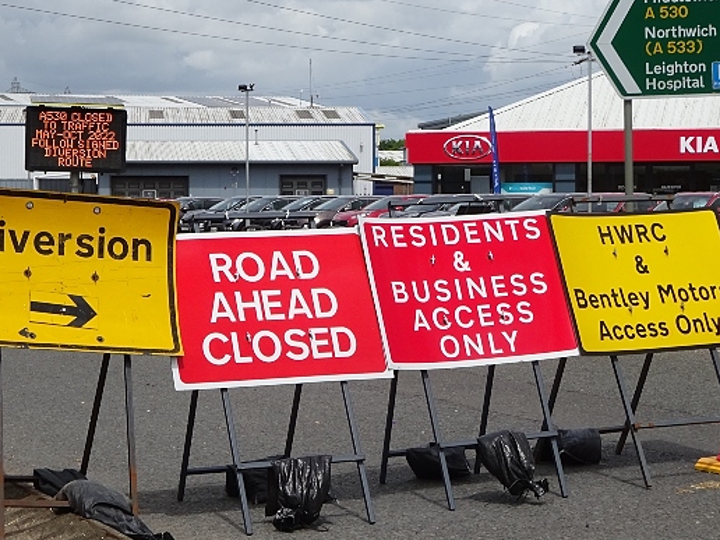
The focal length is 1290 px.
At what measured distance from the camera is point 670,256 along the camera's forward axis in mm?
8224

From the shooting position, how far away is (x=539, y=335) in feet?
25.6

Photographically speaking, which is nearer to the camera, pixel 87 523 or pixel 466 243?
pixel 87 523

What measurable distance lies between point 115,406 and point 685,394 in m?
4.84

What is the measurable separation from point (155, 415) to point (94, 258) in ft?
12.1

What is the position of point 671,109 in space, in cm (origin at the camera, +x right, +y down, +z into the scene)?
(1522, -783, 6347)

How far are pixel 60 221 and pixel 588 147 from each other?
5288cm

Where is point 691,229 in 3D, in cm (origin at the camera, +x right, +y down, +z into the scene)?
(213, -26, 835)

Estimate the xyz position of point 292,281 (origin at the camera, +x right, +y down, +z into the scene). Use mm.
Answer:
(-382, 63, 7286)

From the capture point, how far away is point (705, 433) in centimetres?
934

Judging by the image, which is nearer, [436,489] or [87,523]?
[87,523]

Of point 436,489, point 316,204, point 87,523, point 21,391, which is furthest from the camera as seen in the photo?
point 316,204

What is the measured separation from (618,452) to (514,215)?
185 centimetres

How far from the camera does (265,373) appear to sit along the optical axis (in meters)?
7.09

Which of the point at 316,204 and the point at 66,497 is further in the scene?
the point at 316,204

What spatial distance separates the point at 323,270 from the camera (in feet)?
24.2

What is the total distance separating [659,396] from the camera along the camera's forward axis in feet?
36.1

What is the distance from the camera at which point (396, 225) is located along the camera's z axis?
7.69 meters

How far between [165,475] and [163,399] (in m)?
3.13

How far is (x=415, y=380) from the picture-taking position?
40.4 feet

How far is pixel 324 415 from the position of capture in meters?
10.1

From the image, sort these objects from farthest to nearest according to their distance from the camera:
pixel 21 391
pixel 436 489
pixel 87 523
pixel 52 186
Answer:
pixel 52 186 > pixel 21 391 > pixel 436 489 > pixel 87 523

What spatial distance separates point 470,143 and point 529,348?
173 ft
